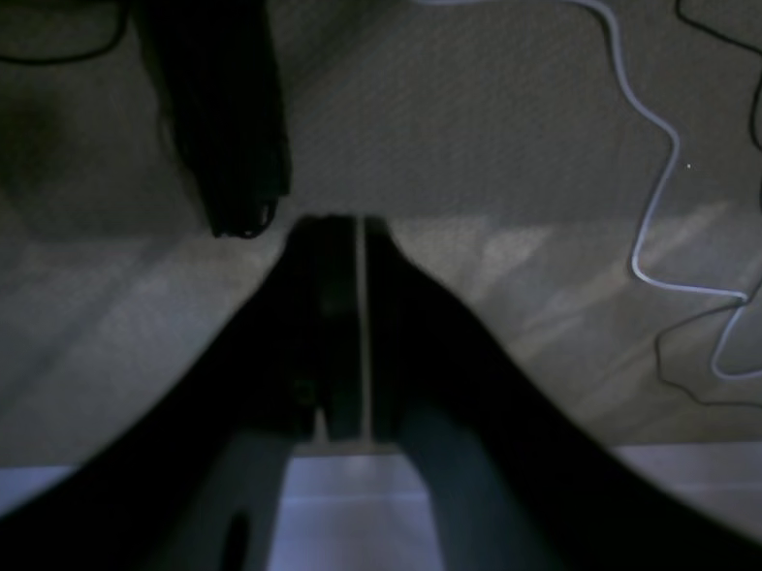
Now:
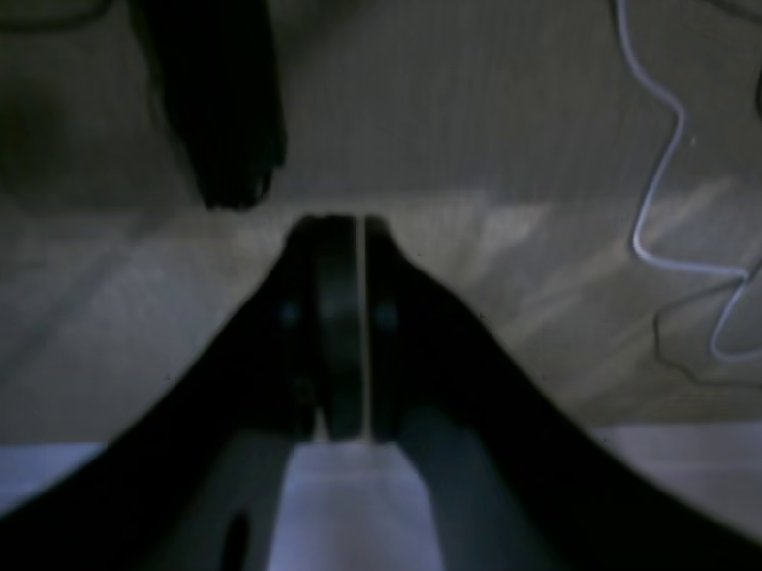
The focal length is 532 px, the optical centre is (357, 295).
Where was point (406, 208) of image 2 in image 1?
[409, 231]
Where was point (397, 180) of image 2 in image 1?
[400, 205]
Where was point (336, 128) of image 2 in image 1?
[340, 156]
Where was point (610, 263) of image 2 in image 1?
[610, 285]
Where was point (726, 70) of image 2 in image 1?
[720, 98]
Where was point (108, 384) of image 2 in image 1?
[113, 405]
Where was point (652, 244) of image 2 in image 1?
[651, 266]
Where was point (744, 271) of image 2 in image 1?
[742, 293]
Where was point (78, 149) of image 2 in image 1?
[88, 177]
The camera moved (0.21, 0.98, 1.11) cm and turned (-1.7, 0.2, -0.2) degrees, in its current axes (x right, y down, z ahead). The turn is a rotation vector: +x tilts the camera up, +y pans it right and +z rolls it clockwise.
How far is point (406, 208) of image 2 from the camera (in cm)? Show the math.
Same point in image 1: (409, 231)
Lens distortion: small
With the camera's turn undone = (409, 231) rotated by (1.7, -0.2, 0.2) degrees = (408, 215)
Parallax in y = 215 - 208 = 7 px, too small to triangulate
Depth by eye ~ 75.2 cm
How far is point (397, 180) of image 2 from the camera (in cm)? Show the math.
Same point in image 1: (400, 205)
Lens distortion: small
With the camera's turn undone = (400, 205) rotated by (1.7, -0.2, 0.2) degrees = (399, 189)
Parallax in y = 189 - 180 = 9 px, too small to triangulate
Depth by eye ~ 72.0 cm
